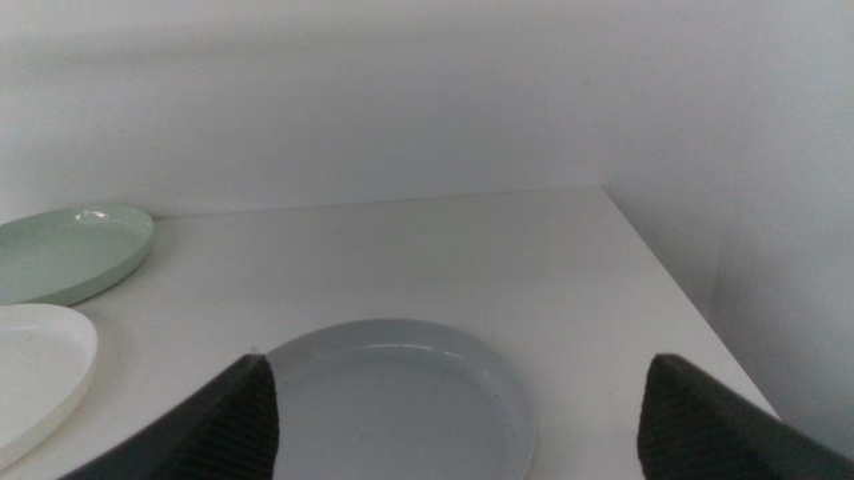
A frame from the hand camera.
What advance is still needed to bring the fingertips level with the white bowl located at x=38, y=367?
Around 0.262 meters
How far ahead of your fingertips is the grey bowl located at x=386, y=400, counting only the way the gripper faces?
Around 0.214 meters
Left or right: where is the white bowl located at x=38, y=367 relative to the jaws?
Left
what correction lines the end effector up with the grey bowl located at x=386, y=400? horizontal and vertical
Left by 0.033 meters, down by 0.152 meters
